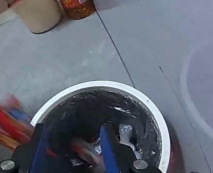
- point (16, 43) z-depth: 0.941 meters
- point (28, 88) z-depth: 0.737 meters
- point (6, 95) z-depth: 0.737 meters
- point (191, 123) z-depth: 0.234 meters
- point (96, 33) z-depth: 0.848 meters
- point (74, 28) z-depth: 0.901 meters
